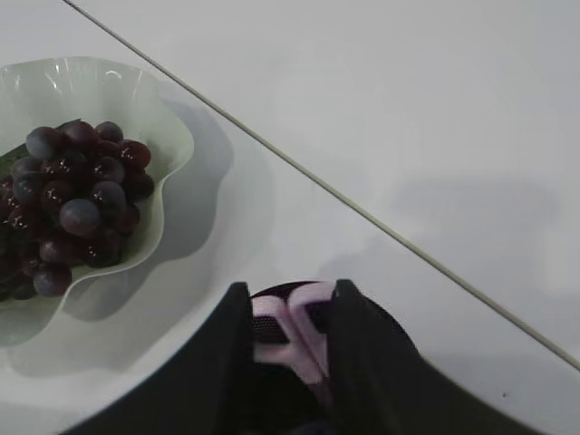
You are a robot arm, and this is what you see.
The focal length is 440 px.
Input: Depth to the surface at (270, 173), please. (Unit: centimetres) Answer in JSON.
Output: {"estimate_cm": 33.0}
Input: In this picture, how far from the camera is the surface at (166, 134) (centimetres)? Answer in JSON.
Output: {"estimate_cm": 31.8}
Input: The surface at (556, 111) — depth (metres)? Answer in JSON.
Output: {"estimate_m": 0.322}
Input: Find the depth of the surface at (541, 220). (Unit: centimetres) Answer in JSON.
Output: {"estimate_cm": 28.0}
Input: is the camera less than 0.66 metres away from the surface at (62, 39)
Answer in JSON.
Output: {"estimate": true}
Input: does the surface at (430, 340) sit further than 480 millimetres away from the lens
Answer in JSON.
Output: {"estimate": false}
